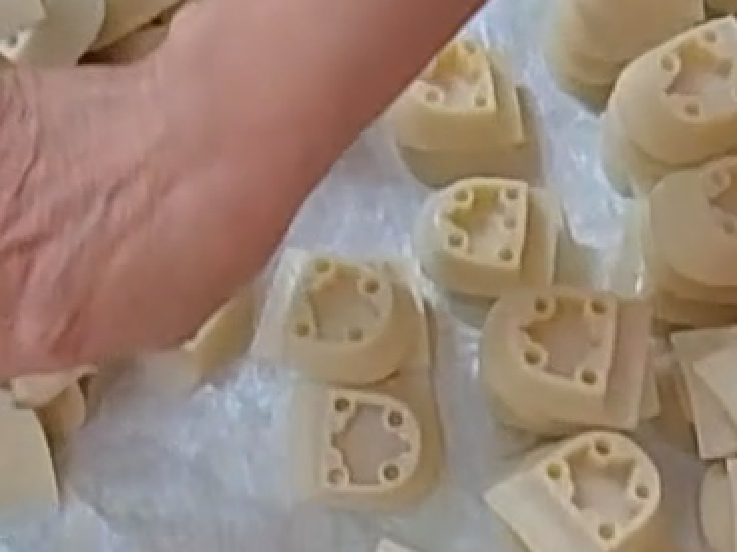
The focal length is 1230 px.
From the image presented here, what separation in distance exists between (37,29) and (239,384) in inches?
5.21

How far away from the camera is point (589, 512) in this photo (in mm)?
343

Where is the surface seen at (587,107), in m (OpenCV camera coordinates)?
(0.077, -0.059, 0.448)

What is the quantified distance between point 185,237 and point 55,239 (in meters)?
0.03

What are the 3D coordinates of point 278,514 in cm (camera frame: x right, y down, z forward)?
(-2.9, 7.6, 39.0)

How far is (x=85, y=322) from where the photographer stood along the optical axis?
31.4 centimetres

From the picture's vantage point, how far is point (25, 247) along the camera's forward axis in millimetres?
306

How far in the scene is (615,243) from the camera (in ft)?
1.41

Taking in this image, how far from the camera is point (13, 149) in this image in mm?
309

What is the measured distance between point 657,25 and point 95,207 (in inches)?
8.18

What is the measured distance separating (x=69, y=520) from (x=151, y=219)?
130 millimetres

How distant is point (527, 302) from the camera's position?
35.8 cm

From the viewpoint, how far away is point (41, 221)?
1.003 ft

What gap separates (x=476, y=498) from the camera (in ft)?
1.30

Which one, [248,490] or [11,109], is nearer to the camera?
[11,109]

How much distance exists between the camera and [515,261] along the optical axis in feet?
1.31

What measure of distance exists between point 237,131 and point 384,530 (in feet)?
0.50

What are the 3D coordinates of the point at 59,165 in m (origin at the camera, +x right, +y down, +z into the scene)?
(-0.078, -0.028, 0.308)
